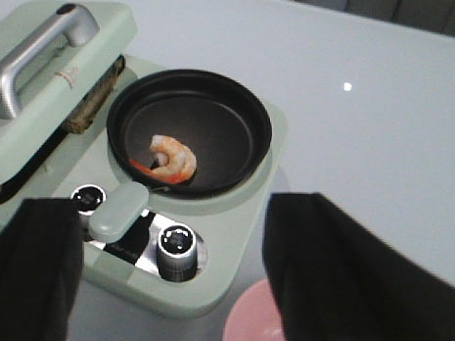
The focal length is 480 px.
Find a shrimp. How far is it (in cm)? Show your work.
Location: (176, 160)
Endpoints: (150, 149), (191, 177)
Apparent span = sqrt((191 - 150)^2 + (177 - 149)^2) = 50 px
True span ≈ 4.6 cm
Depth = focal length * true span / apparent span = 480 * 4.6 / 50 = 44.2 cm
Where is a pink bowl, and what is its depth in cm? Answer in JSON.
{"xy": [254, 320], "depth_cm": 35.7}
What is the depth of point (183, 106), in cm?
52.8
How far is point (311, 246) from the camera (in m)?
0.10
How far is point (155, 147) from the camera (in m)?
0.46
